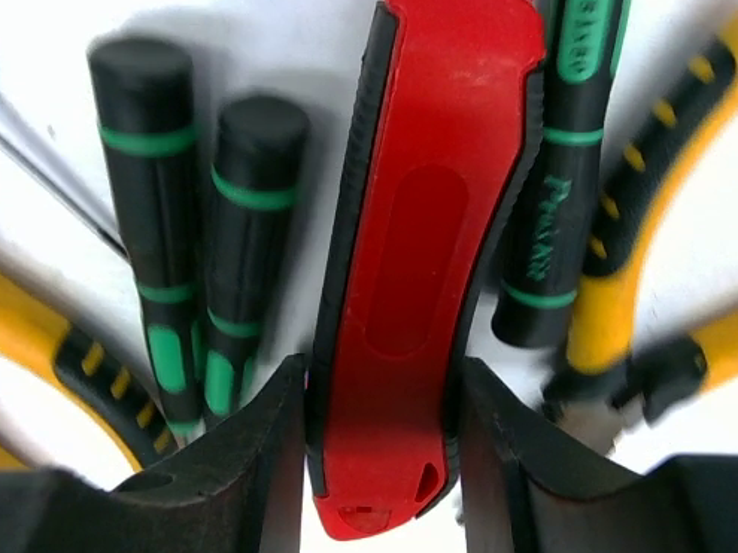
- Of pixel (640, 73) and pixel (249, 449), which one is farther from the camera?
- Pixel (640, 73)
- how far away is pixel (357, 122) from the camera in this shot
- 3.9 in
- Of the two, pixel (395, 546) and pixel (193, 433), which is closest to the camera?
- Pixel (193, 433)
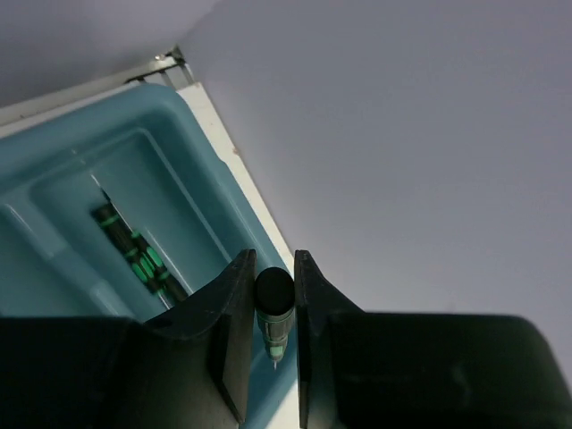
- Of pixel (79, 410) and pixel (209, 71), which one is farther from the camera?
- Pixel (209, 71)
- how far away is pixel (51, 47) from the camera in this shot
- 9.8 in
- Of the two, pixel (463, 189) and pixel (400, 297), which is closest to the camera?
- Pixel (463, 189)
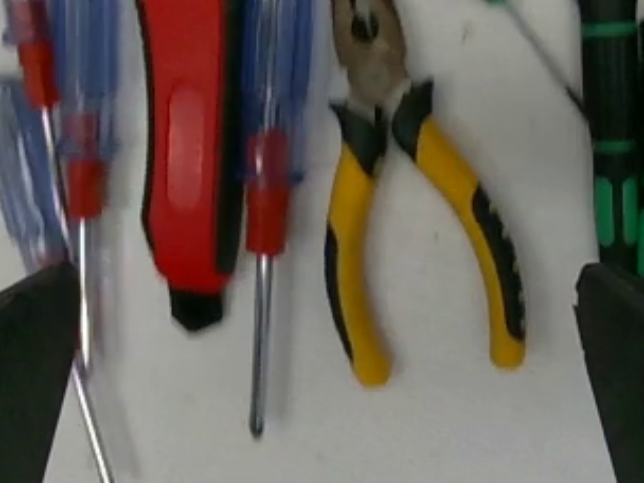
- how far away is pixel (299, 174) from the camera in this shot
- 10.8 in
